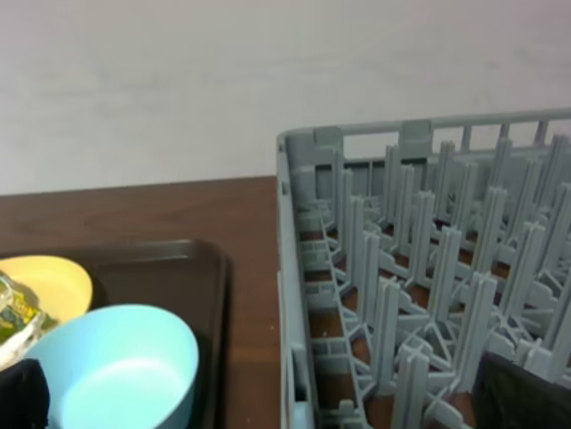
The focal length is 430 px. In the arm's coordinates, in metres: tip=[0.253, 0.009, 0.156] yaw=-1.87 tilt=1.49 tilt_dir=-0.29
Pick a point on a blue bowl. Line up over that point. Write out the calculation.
Blue bowl: at (117, 387)
Where the gripper would land: below the picture
Offset right in the picture ≈ -0.112 m
Offset up in the picture ≈ 0.145 m
Picture right, in the arm's axes = (cos(yaw), sin(yaw)) = (cos(-1.87), sin(-1.87)) = (-0.295, -0.956)
Picture up, in the arm's axes = (-sin(yaw), cos(yaw)) = (0.956, -0.295)
Move = offset right × picture right + offset up × picture up = -0.112 × (-0.295, -0.956) + 0.145 × (0.956, -0.295) = (0.172, 0.064) m
New position = tip + move = (0.253, 0.009) + (0.172, 0.064) = (0.425, 0.073) m
Length of the move = √(0.172² + 0.064²) = 0.184 m
Already lined up (within 0.02 m)? 0.184 ≥ 0.02, so no
